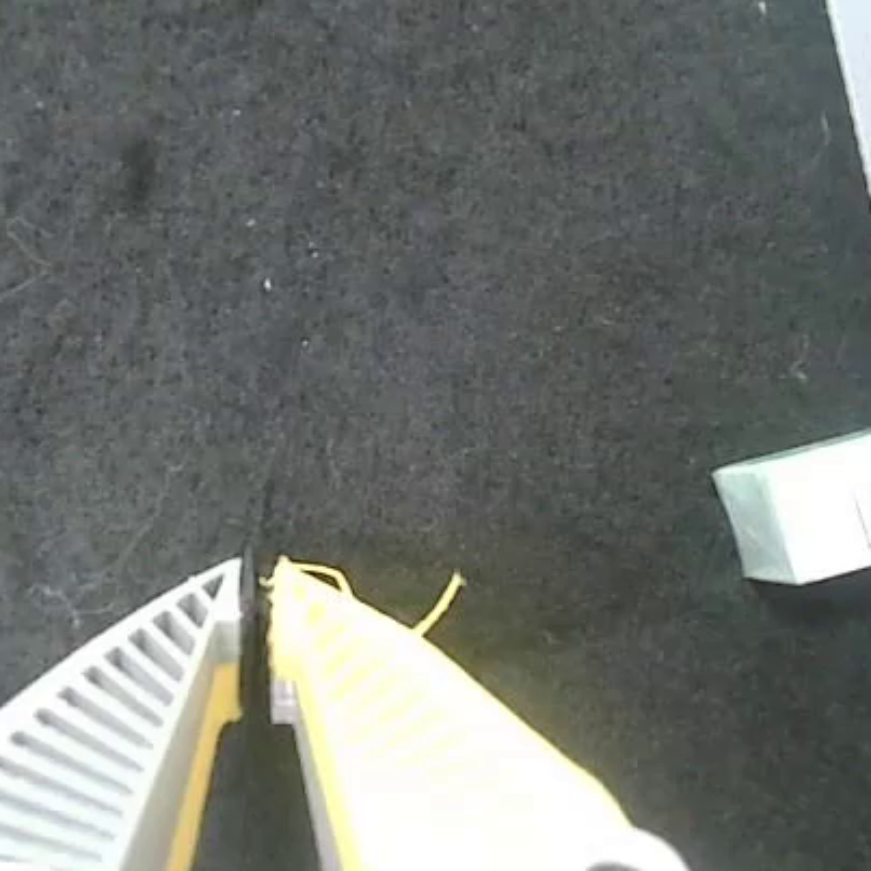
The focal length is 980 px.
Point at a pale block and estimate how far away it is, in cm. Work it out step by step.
Location: (835, 504)
Endpoints: (829, 441), (861, 569)
Size in the image = sqrt((861 - 829)^2 + (569 - 441)^2) = 132 px
True size: about 1.9 cm
Distance = focal length * true size / size in the image = 980 * 1.9 / 132 = 14.1 cm
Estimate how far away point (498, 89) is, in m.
0.168
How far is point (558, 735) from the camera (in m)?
0.151
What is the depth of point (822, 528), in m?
0.144
